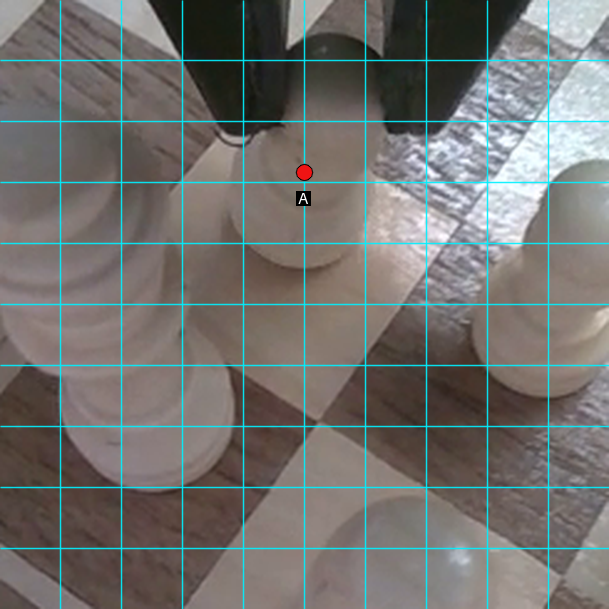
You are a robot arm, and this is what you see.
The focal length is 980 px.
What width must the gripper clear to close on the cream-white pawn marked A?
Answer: 1.2 centimetres
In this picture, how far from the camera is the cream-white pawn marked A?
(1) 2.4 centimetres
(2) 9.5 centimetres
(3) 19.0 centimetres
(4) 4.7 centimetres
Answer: 2
